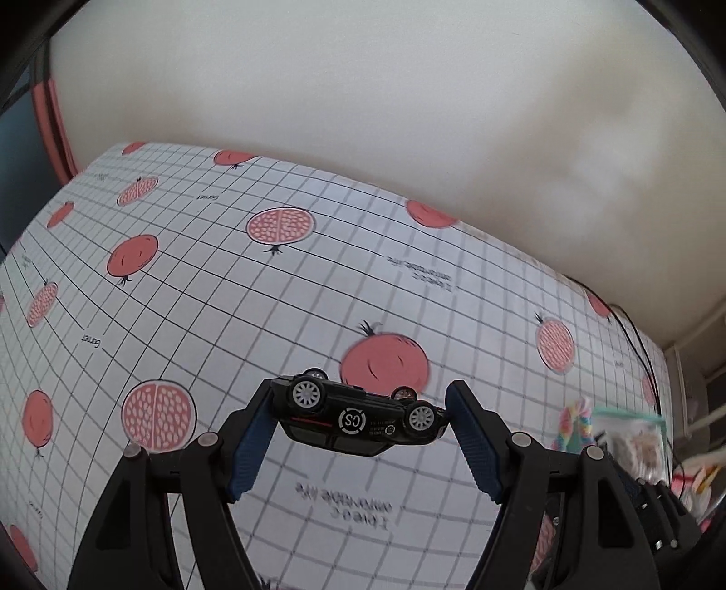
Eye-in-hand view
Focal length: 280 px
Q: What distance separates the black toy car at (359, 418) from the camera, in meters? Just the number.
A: 0.094
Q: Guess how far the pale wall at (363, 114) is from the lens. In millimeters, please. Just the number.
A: 317
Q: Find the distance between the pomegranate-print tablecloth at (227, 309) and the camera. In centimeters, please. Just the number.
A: 21.5
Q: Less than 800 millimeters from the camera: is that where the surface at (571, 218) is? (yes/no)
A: Yes
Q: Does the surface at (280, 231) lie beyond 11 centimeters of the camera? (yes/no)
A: Yes
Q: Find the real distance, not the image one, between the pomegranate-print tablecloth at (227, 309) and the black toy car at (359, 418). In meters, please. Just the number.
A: 0.169
